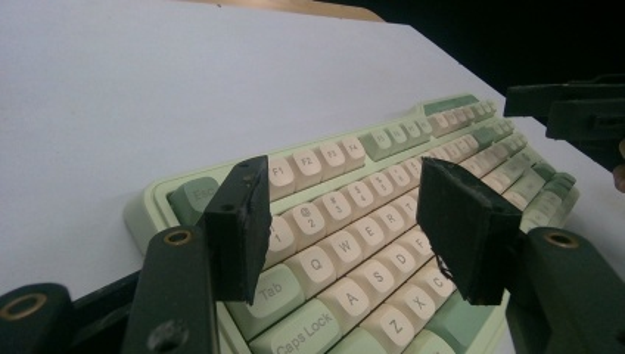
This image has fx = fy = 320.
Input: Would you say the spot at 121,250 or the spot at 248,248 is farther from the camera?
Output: the spot at 121,250
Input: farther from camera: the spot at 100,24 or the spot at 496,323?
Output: the spot at 100,24
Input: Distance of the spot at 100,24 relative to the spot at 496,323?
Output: approximately 12.9 inches
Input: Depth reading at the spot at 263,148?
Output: approximately 8.6 inches
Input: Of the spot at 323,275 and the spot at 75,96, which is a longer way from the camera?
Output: the spot at 75,96
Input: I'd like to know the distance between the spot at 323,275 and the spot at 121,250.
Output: approximately 3.5 inches
